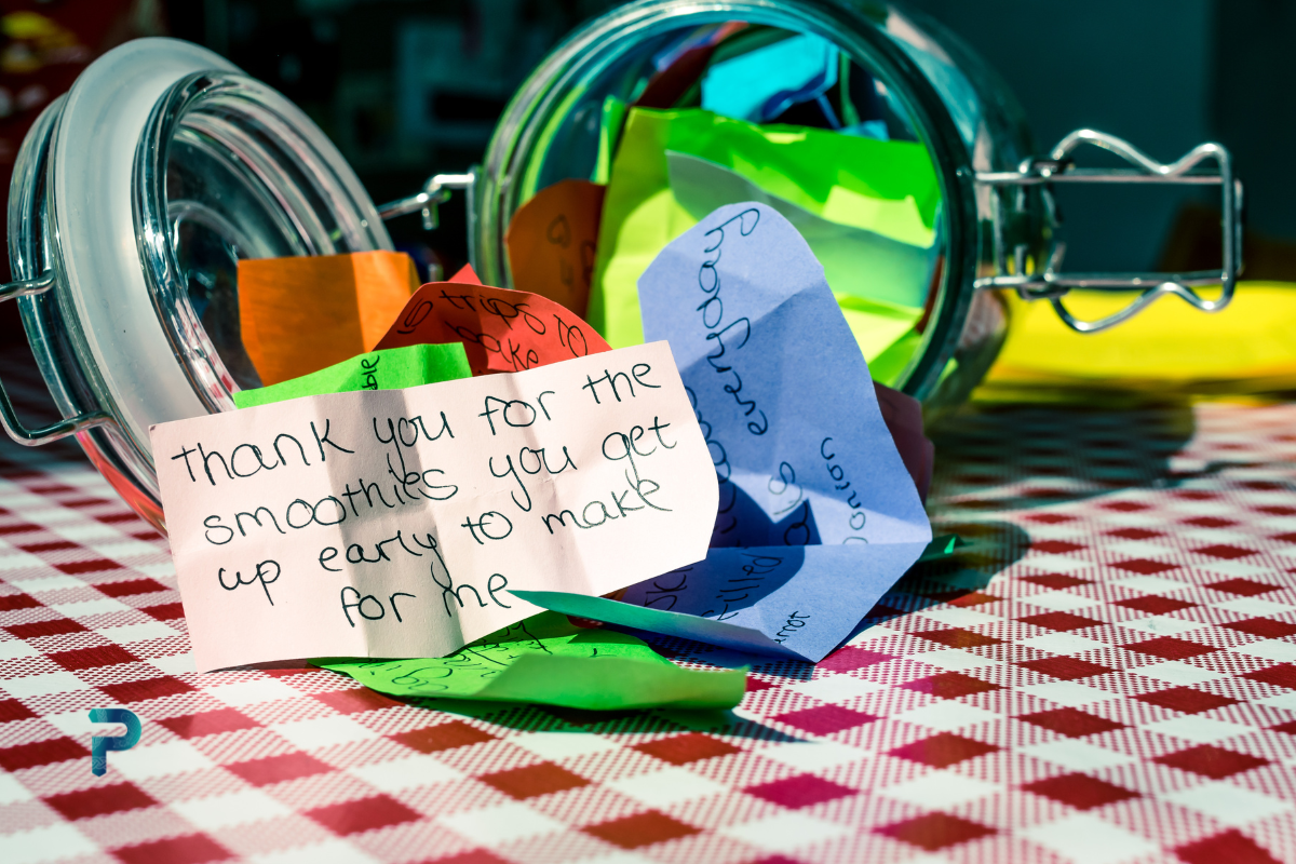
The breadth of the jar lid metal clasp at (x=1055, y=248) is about 1.7 inches.
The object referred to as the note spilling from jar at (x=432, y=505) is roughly 3.7 inches long.
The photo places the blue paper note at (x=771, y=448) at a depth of 14.0 inches.
